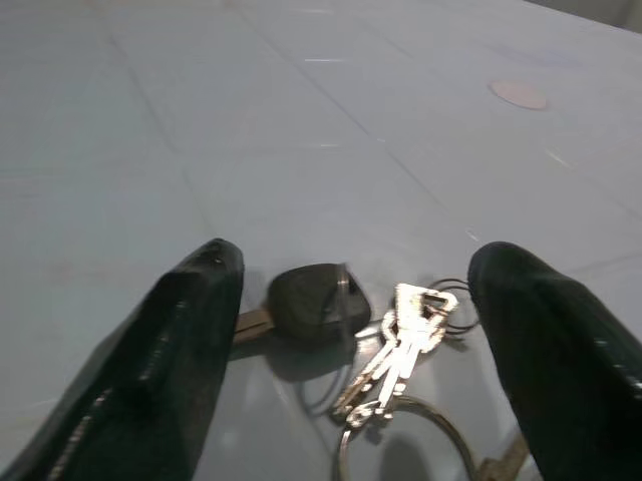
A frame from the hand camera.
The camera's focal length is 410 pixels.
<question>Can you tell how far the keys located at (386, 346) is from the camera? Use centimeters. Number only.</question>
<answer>13.7</answer>
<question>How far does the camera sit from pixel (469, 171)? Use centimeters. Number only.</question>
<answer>23.0</answer>
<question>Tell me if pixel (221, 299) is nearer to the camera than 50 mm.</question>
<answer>No.</answer>
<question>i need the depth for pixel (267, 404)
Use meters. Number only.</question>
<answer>0.119</answer>
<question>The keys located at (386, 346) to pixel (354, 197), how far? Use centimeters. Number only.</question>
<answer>8.1</answer>
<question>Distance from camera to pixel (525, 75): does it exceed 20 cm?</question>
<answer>Yes.</answer>
